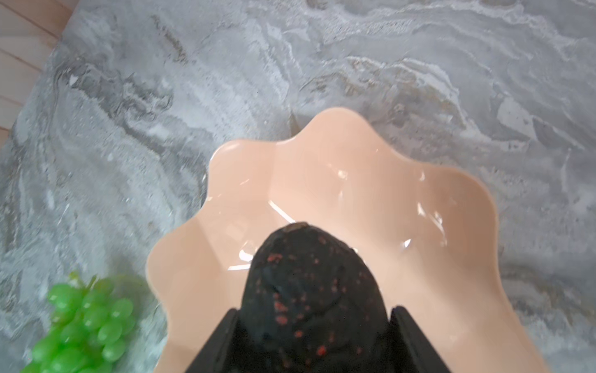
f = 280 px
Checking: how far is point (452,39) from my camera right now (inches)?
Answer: 9 inches or so.
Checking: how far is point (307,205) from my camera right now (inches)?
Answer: 9 inches or so.
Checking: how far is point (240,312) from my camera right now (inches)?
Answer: 4 inches or so.
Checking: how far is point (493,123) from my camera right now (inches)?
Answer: 8 inches or so.
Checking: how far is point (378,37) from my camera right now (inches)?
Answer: 10 inches or so.
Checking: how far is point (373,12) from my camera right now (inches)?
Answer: 10 inches or so.
